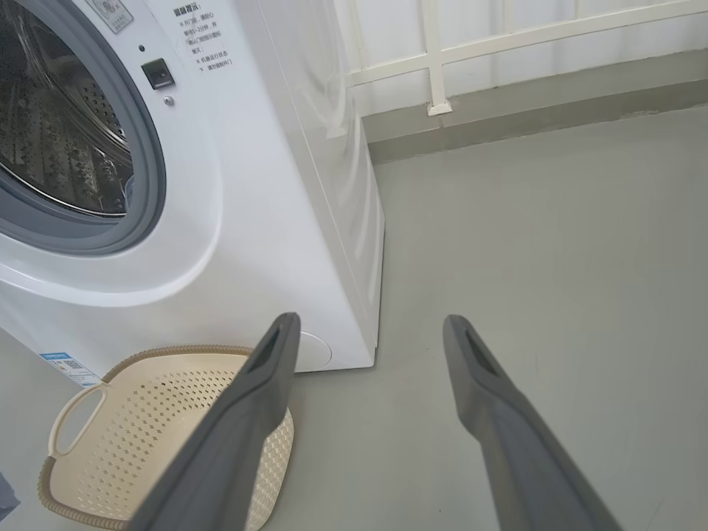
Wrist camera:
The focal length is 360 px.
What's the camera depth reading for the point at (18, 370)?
0.797 m.
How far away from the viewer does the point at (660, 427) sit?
0.365 m.
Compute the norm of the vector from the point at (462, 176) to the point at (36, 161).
0.841 m.
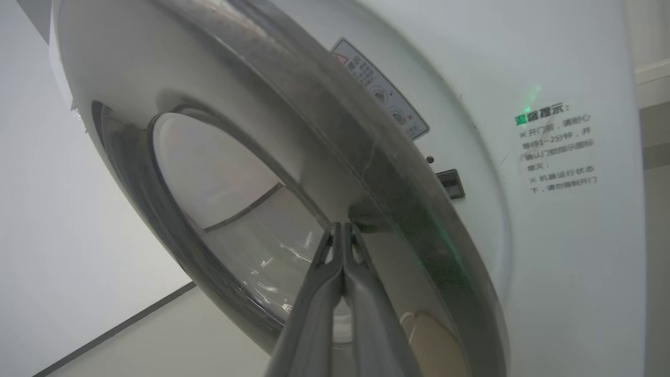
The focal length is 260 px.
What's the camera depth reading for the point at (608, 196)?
0.095 m.
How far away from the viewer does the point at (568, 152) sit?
0.095 m.
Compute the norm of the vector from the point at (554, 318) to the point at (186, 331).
1.241 m.
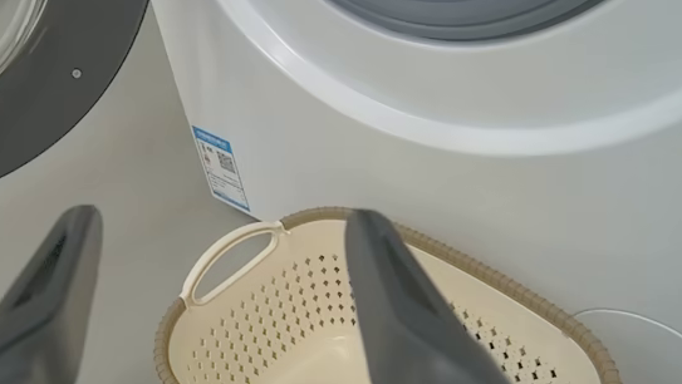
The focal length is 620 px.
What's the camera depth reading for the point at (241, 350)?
0.526 m.
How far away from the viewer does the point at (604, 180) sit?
0.386 m.
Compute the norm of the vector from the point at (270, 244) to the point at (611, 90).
0.270 m.
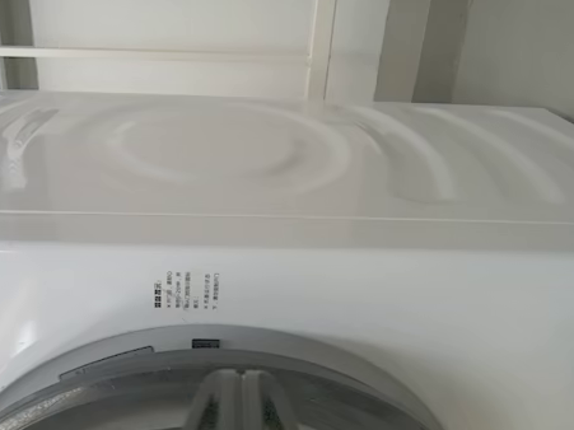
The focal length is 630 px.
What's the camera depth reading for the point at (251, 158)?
0.533 m.
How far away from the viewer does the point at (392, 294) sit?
0.425 m.
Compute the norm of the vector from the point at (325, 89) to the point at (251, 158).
0.701 m.
